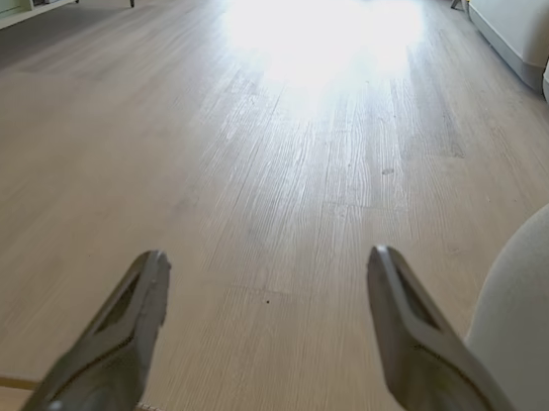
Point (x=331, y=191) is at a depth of 112.6 centimetres.
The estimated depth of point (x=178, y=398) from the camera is 66.7 centimetres.
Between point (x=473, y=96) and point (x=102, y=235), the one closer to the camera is point (x=102, y=235).
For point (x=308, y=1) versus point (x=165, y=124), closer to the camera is point (x=165, y=124).
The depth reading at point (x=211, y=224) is 99.6 centimetres.
